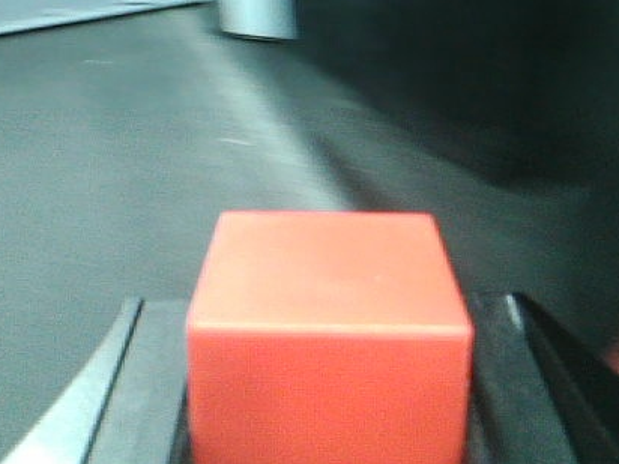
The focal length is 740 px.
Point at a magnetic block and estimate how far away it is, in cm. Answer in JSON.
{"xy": [332, 332], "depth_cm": 8.1}
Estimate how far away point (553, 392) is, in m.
0.083
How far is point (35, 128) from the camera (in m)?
0.717
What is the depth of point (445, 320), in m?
0.084
